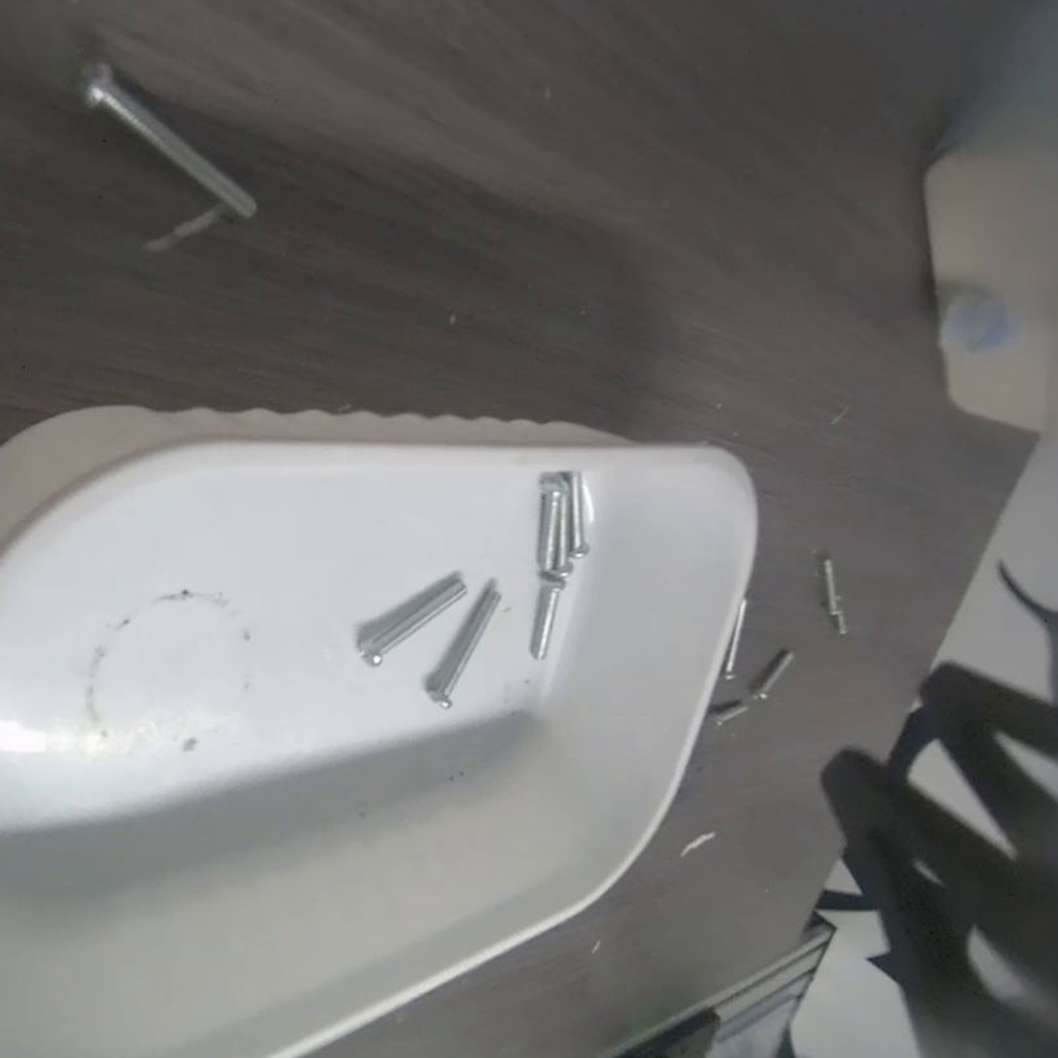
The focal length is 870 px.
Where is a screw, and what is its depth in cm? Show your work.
Position in the image: (459, 650)
Edges: (434, 700), (489, 581)
Apparent size = √((489 − 434)² + (700 − 581)²) = 131 px
Real size ≈ 4.5 cm
Depth = focal length × real size / apparent size = 870 × 4.5 / 131 = 29.9 cm
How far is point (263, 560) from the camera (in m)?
0.243
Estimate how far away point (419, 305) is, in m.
0.241
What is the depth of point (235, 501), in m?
0.229
